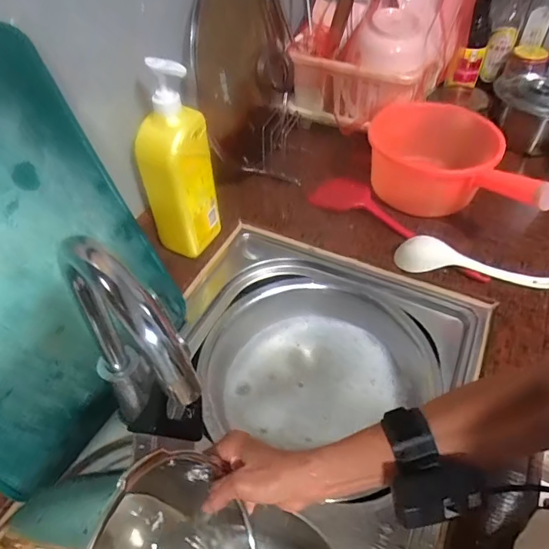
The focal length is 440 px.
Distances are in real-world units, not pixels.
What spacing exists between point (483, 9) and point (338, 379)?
756 millimetres

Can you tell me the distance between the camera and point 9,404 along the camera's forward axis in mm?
442

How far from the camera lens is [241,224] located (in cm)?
76.4

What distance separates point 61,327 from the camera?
482 millimetres

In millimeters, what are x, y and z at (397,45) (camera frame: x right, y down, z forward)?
(210, -390, 744)

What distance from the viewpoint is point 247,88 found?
77.1 cm

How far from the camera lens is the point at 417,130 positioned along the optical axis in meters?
0.792

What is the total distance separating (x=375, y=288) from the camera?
0.684 m

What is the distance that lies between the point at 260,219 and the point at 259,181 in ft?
0.244

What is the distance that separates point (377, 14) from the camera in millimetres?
726

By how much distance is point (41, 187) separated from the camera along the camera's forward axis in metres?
0.448

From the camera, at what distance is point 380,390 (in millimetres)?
645

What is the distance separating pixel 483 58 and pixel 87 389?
3.226 ft

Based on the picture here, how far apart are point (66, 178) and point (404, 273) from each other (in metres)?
0.485

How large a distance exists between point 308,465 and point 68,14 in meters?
0.534

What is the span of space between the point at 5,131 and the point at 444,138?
2.292 ft

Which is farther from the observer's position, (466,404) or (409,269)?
(409,269)

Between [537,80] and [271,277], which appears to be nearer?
[271,277]

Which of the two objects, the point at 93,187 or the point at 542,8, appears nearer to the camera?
the point at 93,187

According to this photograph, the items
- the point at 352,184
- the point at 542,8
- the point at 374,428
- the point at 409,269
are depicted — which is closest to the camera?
the point at 374,428

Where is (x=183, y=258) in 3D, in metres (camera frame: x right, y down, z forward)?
(-0.152, -0.026, 0.729)

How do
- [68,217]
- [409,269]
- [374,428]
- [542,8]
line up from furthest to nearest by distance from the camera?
[542,8] > [409,269] > [68,217] > [374,428]

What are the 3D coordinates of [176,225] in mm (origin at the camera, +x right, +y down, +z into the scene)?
(-148, -74, 660)
